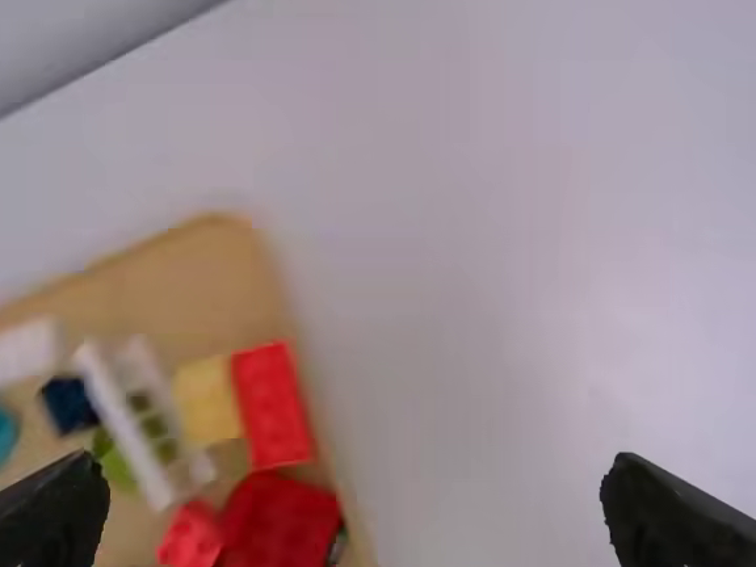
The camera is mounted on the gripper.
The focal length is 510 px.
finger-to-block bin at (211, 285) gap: 0.225 m
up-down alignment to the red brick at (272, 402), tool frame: Down: 0.098 m
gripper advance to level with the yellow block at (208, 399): 0.153 m
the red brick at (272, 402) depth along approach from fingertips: 0.150 m
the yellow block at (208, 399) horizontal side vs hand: Left
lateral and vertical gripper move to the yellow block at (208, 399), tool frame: Left: 0.075 m; down: 0.098 m
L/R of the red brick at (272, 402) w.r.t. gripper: Left
